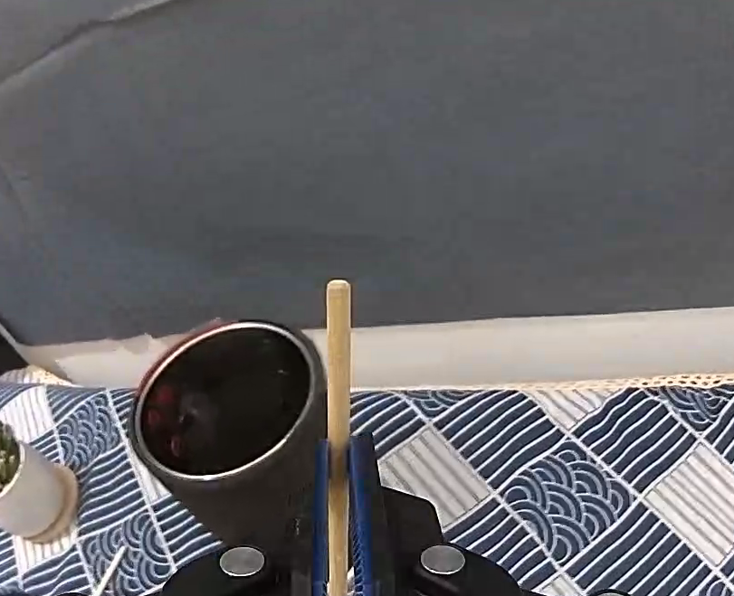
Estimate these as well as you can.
How far is the grey panel at (418, 73) from the point at (425, 72)? 0.005 metres
Locate the black cup and estimate the distance from the camera (m). (229, 426), 0.334 metres
